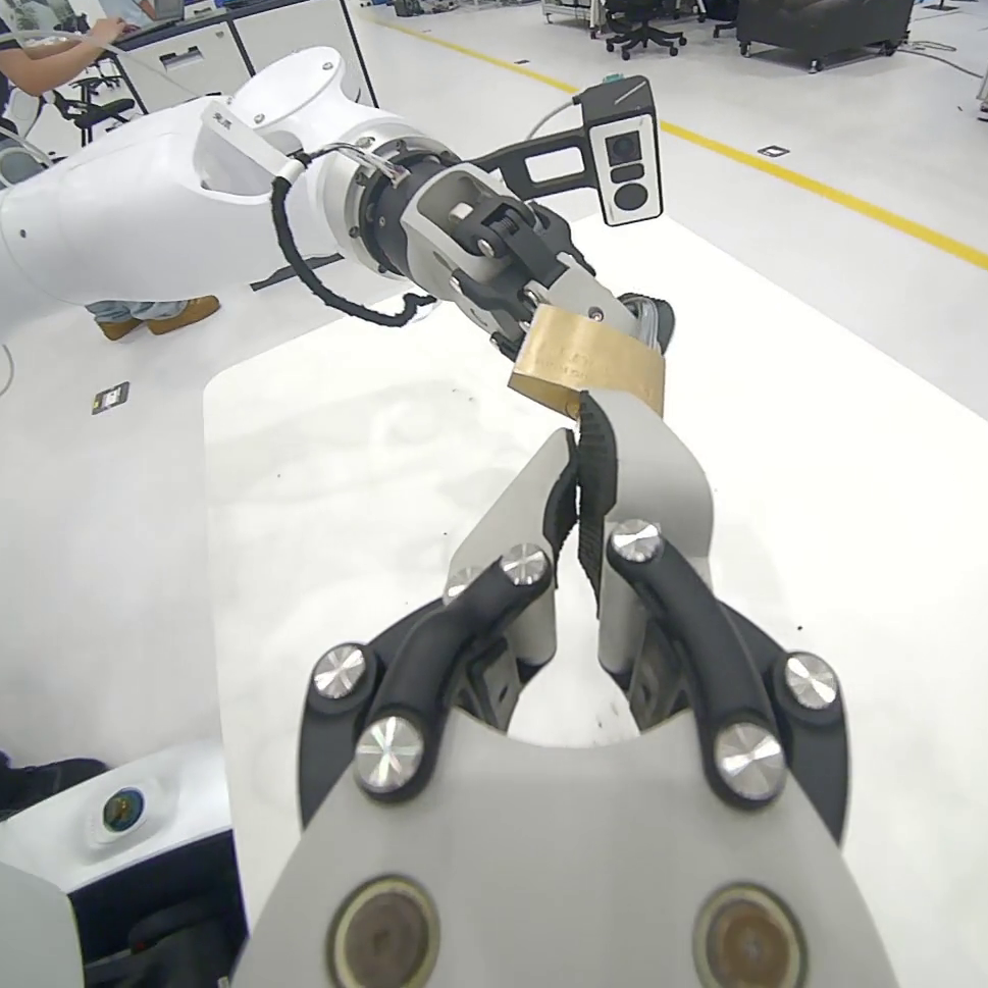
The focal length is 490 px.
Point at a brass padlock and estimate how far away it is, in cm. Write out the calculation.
Position in the image: (567, 354)
Opposite edges: (523, 344), (663, 400)
Apparent size = sqrt((663 - 523)^2 + (400 - 344)^2) = 151 px
Actual size ≈ 5.3 cm
Distance = focal length * actual size / apparent size = 490 * 5.3 / 151 = 17.2 cm
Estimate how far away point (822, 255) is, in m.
1.867
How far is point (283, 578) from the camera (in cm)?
37.4
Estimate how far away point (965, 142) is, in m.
2.347
